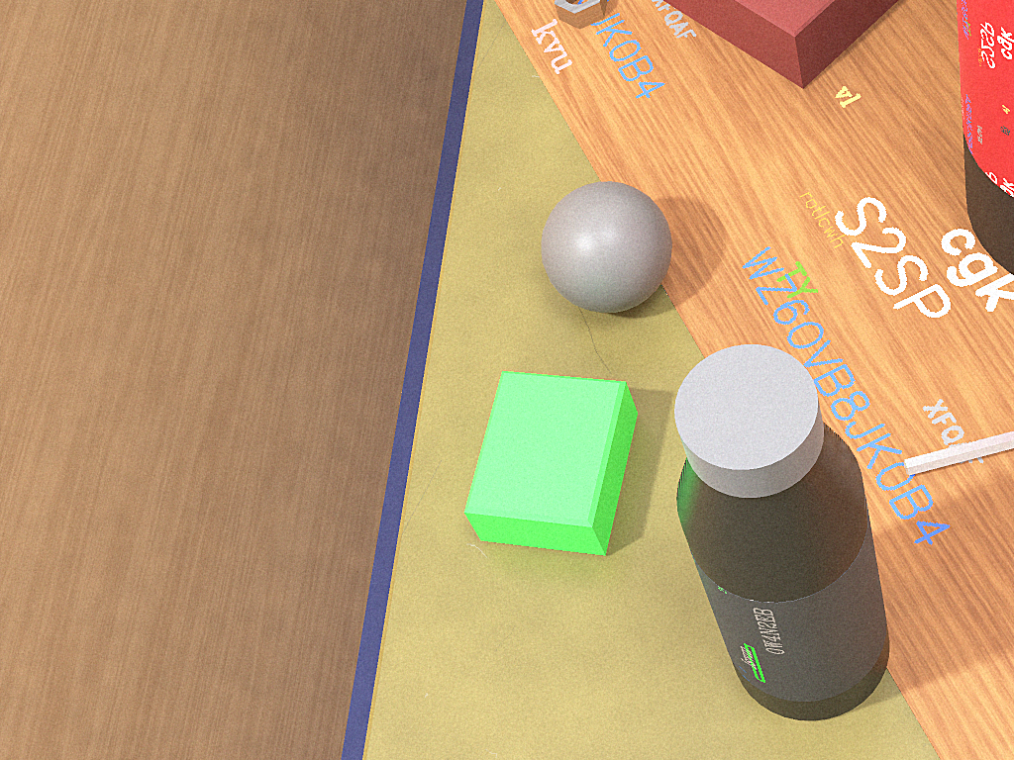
depth reading for the block at pixel <553, 462> ... 51.1 cm.
range the bottle at pixel <780, 533> to the point at <686, 439> ... 3.4 cm.
the ball at pixel <606, 246> depth value ... 52.5 cm.
the bottle at pixel <780, 533> distance to camera ... 38.9 cm.
the point at <809, 683> to the block at pixel <553, 462> straight line ... 10.1 cm.
range to the point at <846, 652> ... 44.3 cm.
